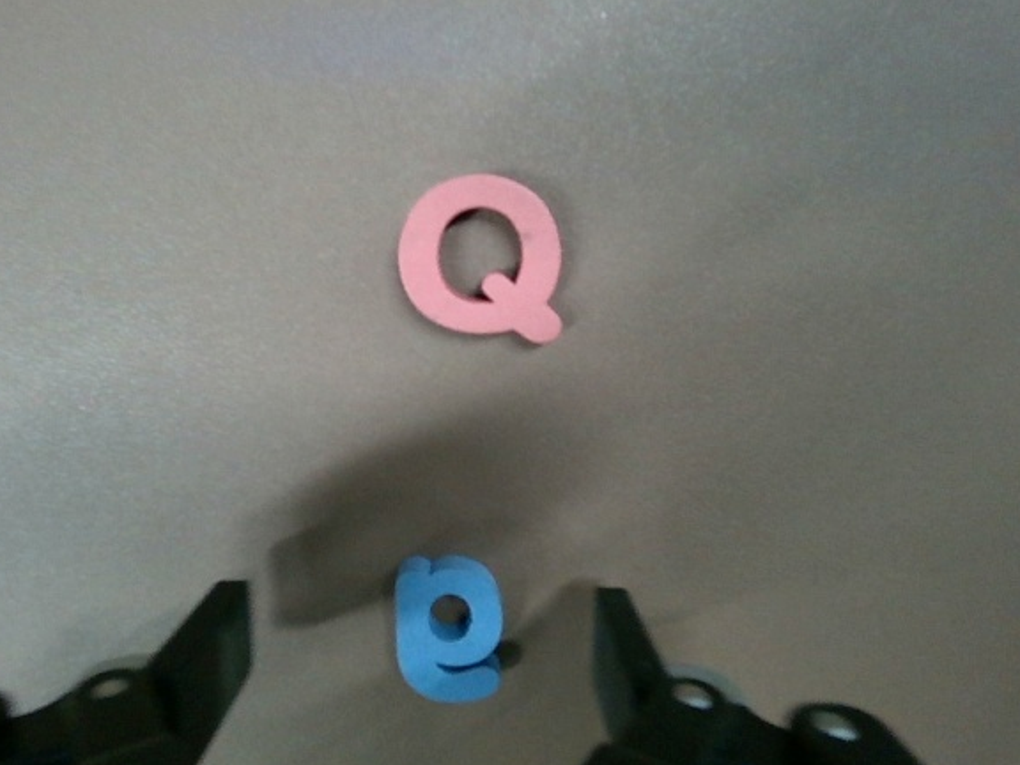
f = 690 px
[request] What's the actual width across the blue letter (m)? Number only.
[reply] 0.023
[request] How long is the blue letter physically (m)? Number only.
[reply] 0.034
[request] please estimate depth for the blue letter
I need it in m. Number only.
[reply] 0.154
